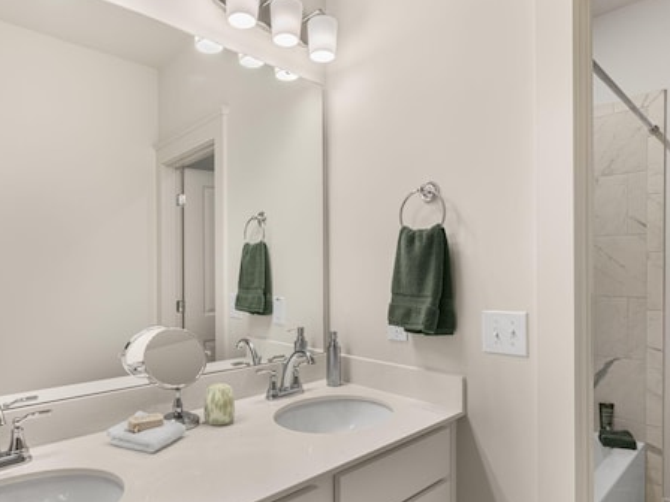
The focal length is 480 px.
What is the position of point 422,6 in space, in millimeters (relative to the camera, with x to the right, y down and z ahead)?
(275, -782, 1601)

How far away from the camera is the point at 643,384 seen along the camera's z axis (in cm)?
248

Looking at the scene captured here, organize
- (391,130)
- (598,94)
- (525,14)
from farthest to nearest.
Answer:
(598,94)
(391,130)
(525,14)

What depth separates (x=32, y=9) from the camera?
1.16 m

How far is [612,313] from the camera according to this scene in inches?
102

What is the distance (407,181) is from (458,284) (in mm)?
385

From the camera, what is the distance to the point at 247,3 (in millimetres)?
1508

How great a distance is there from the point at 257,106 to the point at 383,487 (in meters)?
1.30

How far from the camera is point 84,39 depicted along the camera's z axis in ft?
4.13

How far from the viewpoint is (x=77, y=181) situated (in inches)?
48.9

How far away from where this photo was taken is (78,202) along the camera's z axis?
124 centimetres

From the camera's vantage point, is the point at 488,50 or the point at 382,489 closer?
the point at 382,489

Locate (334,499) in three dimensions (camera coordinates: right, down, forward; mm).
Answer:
(-3, 561, 1043)

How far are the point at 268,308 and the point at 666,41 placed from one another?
2337 mm

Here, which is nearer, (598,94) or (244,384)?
(244,384)

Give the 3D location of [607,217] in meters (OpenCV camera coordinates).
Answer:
(1.42, -0.17, 2.62)

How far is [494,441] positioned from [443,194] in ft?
2.47

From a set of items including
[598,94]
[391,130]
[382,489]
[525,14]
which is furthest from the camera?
[598,94]

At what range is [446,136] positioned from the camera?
5.00 feet

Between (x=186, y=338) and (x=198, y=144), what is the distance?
2.03 feet

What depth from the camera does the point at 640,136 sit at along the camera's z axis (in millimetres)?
2519

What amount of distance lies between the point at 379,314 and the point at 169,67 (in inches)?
41.2

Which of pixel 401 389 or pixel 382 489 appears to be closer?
pixel 382 489
